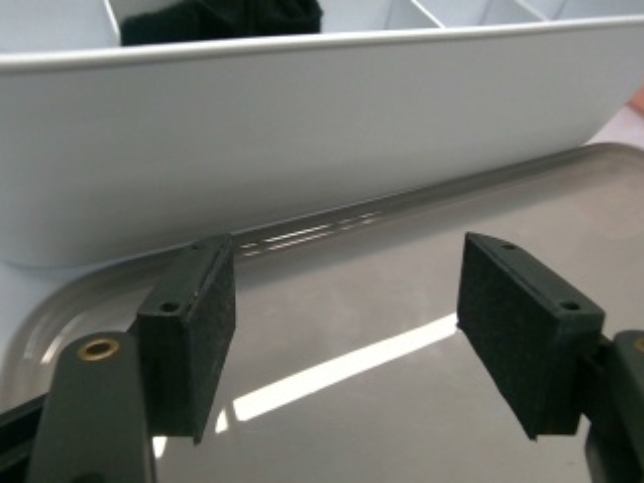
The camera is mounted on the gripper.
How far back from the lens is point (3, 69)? That's 0.081 meters.
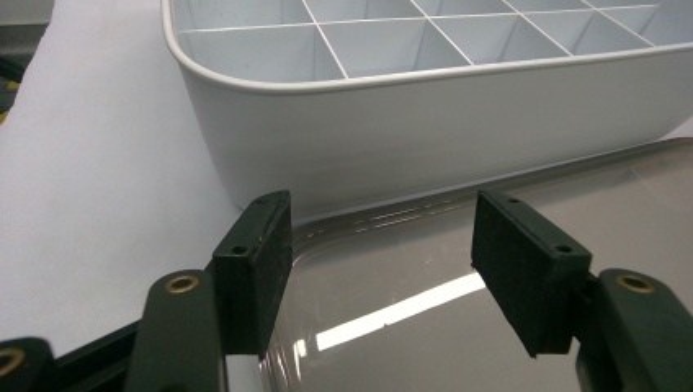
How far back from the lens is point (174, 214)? That's 0.161 meters.
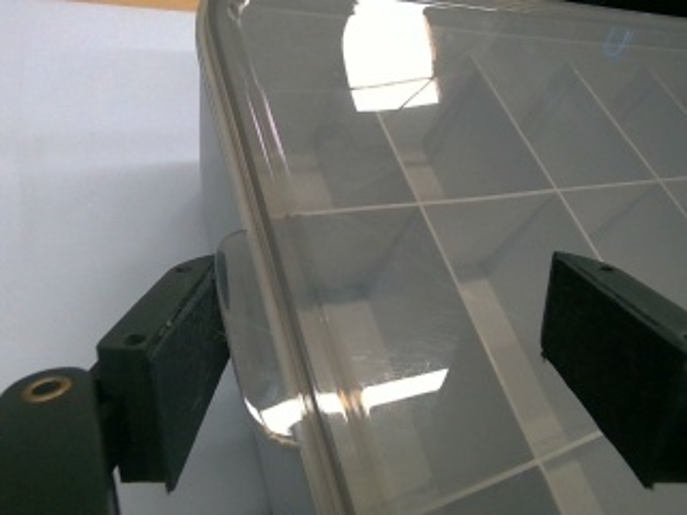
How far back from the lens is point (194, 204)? That's 0.192 meters.
